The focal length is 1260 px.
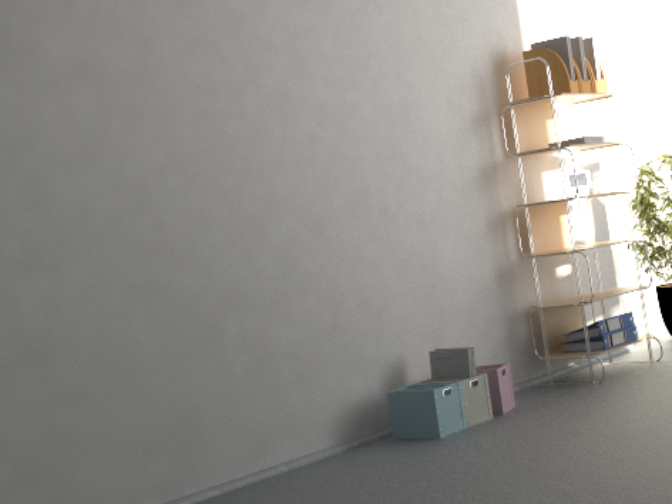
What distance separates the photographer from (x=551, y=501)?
3681 millimetres

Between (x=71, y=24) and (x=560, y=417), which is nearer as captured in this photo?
(x=71, y=24)

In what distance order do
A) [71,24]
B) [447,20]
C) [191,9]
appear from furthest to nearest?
[447,20] → [191,9] → [71,24]

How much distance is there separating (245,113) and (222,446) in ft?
4.15

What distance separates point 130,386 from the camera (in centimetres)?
444

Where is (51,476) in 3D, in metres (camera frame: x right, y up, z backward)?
(-0.89, -0.71, -4.19)

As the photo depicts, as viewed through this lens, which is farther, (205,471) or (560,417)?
(560,417)

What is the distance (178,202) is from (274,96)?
678 millimetres

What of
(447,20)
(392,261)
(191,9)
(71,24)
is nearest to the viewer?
(71,24)

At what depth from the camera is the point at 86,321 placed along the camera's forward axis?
14.2ft

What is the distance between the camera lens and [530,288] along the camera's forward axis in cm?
626

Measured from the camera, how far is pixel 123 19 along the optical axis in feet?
14.9

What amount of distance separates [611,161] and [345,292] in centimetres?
296

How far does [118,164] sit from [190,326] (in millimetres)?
638

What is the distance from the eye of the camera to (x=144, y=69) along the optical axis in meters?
4.61

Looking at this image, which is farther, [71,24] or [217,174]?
[217,174]

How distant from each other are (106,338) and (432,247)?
5.95ft

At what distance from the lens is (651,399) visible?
518 centimetres

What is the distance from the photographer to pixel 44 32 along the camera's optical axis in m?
4.32

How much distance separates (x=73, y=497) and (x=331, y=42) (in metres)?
2.16

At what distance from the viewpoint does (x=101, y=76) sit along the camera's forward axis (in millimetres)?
4469

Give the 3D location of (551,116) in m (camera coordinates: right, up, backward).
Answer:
(1.11, 0.70, -6.43)

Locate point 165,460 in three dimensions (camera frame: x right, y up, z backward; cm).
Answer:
(-58, -72, -452)
